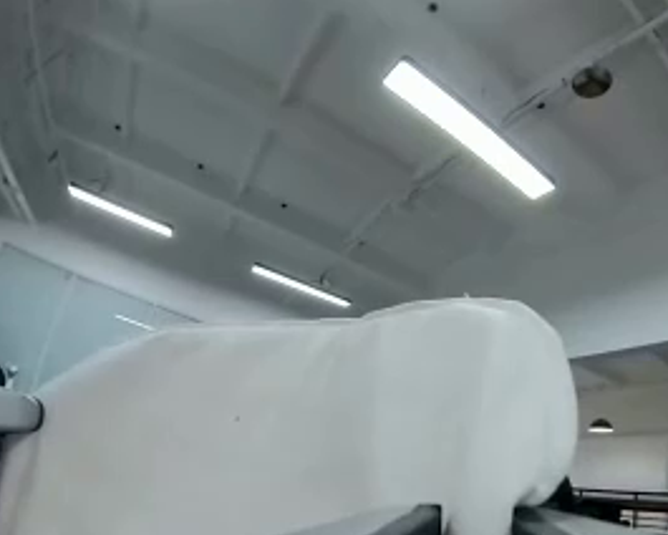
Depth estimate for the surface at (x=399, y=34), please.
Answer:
249.7 cm, roughly.
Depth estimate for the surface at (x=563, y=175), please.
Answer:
291.9 cm, roughly.
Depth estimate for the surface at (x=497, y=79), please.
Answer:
248.2 cm, roughly.
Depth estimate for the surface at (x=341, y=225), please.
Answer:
492.6 cm, roughly.
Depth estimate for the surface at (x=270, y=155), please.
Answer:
416.8 cm, roughly.
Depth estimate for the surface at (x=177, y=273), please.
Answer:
540.8 cm, roughly.
